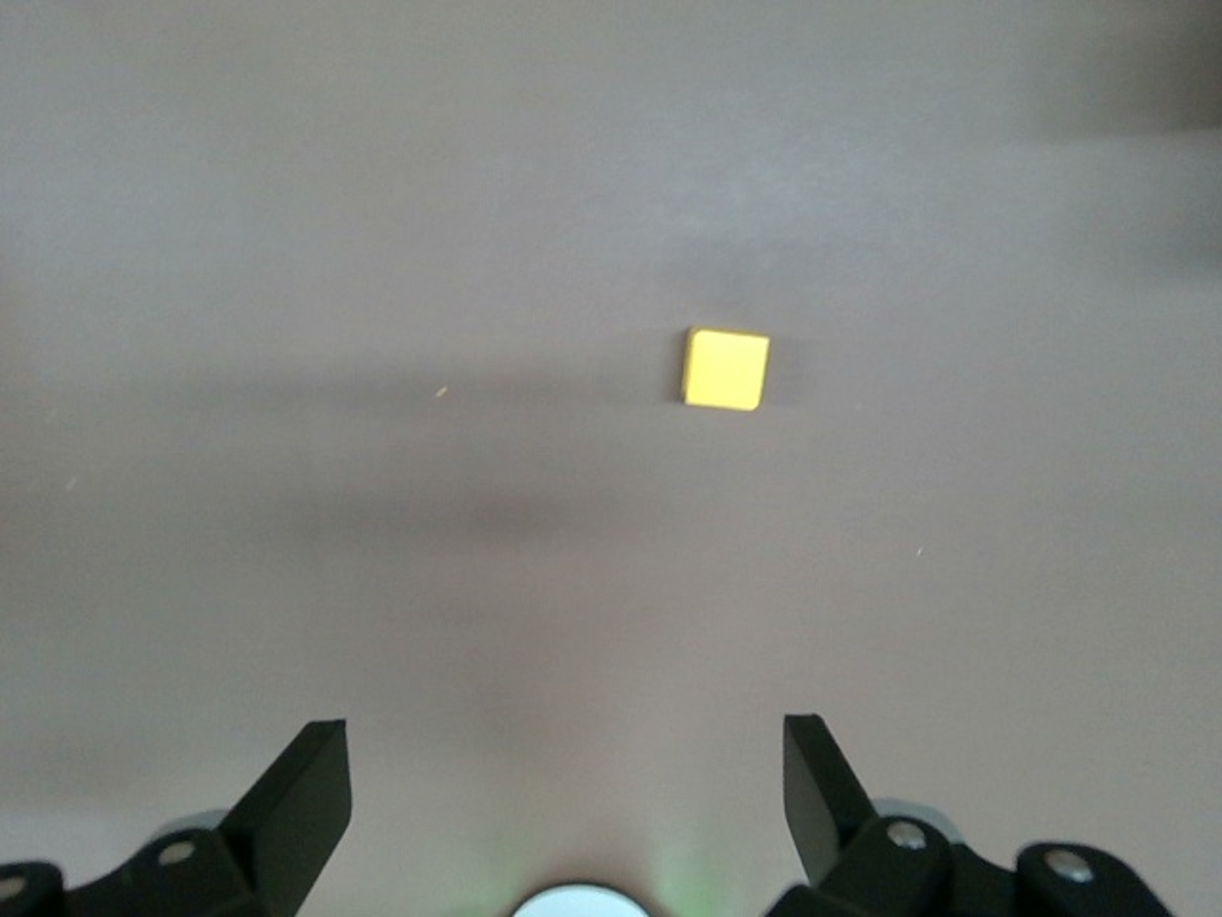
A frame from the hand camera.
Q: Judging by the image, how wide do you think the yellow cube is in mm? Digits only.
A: 55
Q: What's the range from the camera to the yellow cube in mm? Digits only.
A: 507
